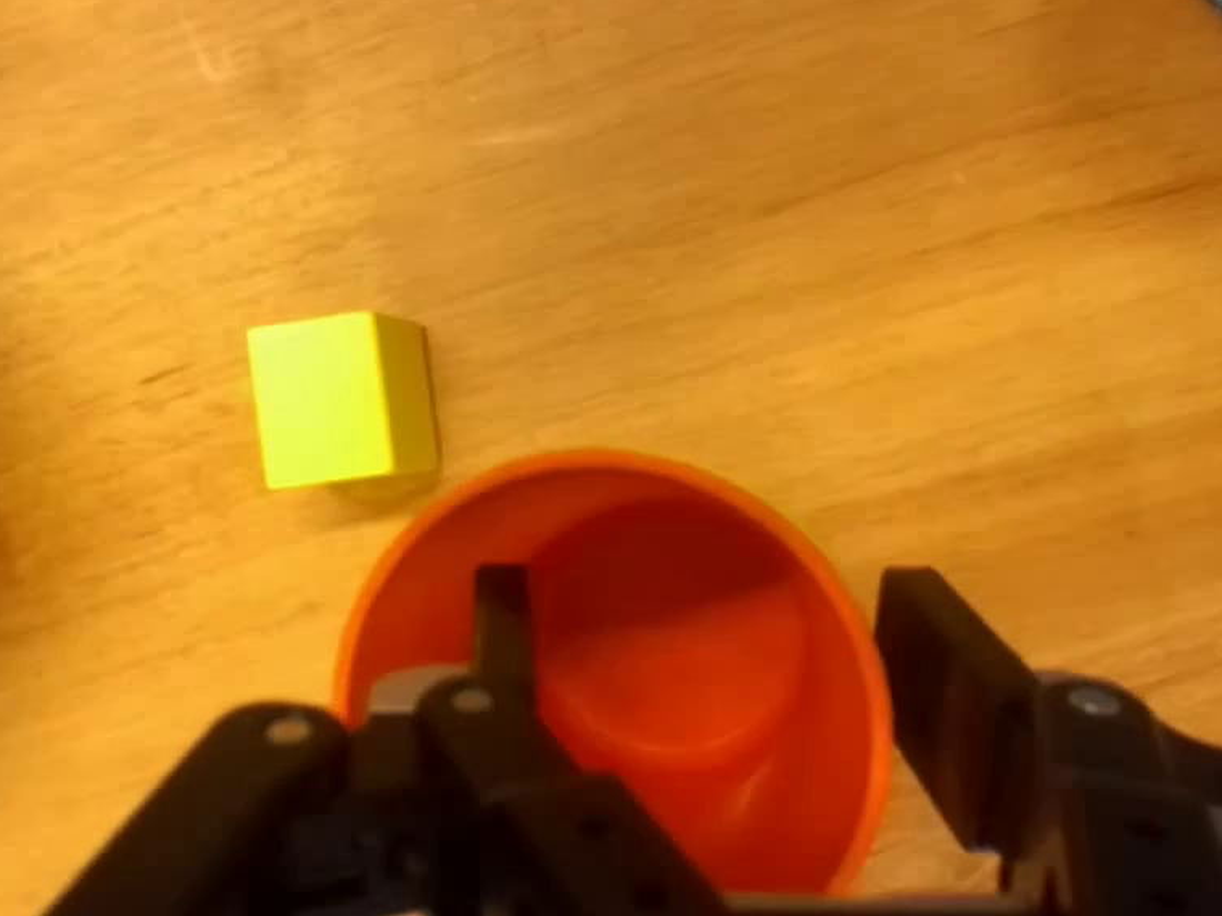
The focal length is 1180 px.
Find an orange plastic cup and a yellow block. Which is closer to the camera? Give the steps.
Orange plastic cup: at (712, 688), depth ≈ 20.4 cm
Yellow block: at (340, 366), depth ≈ 24.5 cm
Comparison: 20.4 < 24.5
Closer: orange plastic cup
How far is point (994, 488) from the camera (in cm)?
25.7
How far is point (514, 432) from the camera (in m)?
0.271
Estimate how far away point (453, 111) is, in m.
0.270
